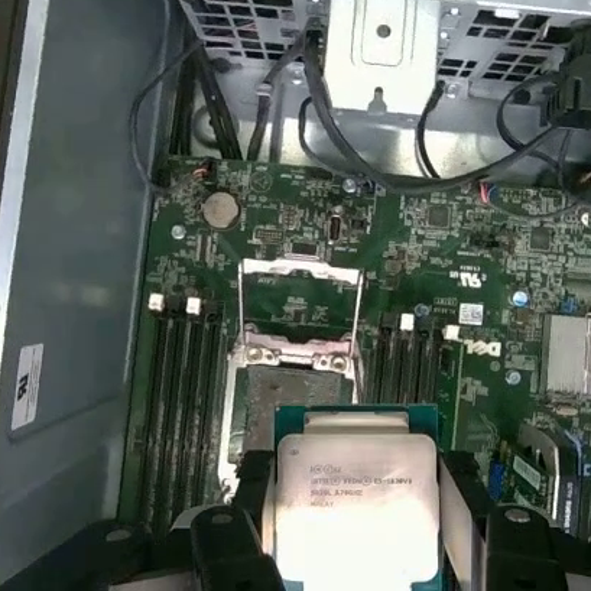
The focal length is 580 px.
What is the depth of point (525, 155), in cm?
31.0
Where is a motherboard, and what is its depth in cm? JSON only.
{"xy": [304, 286], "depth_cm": 32.3}
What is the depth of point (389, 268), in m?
0.321
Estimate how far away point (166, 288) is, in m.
0.324
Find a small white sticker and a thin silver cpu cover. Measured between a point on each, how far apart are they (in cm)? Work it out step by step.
Small white sticker: pixel (31, 353), depth ≈ 21.4 cm
Thin silver cpu cover: pixel (359, 503), depth ≈ 15.2 cm
Offset across the image ≈ 12.3 cm
Depth offset = 21.4 - 15.2 = 6.2 cm
Straight-line distance = √(offset across the image² + depth offset²) = √(12.3² + 6.2²) = 13.8 cm
